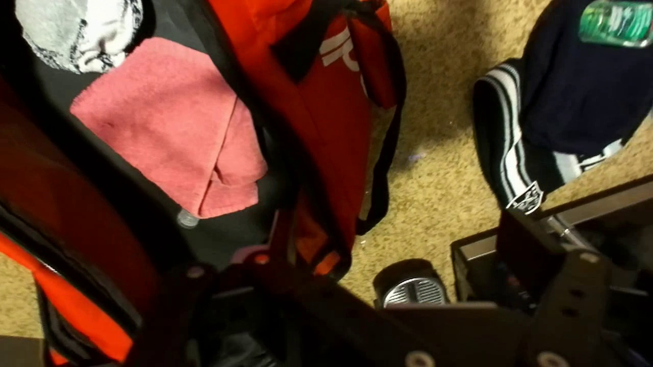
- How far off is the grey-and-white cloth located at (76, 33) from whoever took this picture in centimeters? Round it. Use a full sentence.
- The grey-and-white cloth located at (76, 33) appears at a camera distance of 29 cm.
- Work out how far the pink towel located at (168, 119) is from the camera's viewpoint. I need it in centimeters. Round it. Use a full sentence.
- From the lens, the pink towel located at (168, 119) is about 31 cm away.
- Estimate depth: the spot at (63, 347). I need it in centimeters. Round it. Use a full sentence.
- The range from the camera to the spot at (63, 347) is 31 cm.
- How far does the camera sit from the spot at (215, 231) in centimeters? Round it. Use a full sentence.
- The depth of the spot at (215, 231) is 45 cm.
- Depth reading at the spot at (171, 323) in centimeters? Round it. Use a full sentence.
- The distance from the camera to the spot at (171, 323) comes out to 9 cm.
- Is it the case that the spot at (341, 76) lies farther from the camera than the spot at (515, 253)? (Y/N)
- Y
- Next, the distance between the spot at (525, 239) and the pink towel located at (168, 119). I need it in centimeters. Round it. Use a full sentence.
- The 3D distance between the spot at (525, 239) and the pink towel located at (168, 119) comes to 28 cm.
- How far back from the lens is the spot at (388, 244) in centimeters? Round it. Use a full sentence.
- From the look of it, the spot at (388, 244) is 53 cm from the camera.
